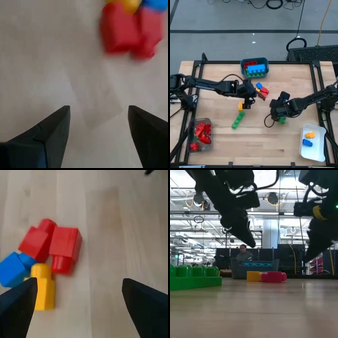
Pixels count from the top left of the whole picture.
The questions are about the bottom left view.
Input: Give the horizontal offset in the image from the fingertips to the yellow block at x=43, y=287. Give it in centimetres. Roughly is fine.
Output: 4 cm to the left
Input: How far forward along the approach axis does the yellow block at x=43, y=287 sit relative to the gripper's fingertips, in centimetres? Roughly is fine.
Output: around 7 cm
